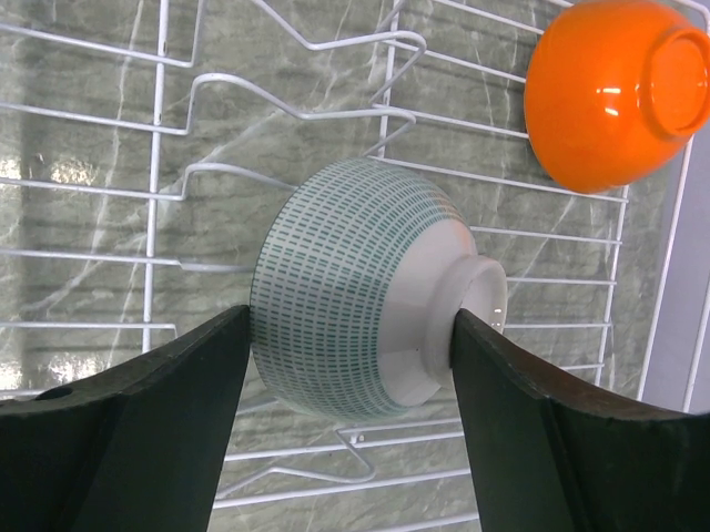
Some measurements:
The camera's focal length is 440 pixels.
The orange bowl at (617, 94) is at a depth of 22.7 centimetres.
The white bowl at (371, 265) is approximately 7.5 centimetres in width.
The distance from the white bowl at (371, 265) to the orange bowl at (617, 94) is 18.4 centimetres.
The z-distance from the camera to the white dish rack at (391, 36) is 24.2 centimetres.
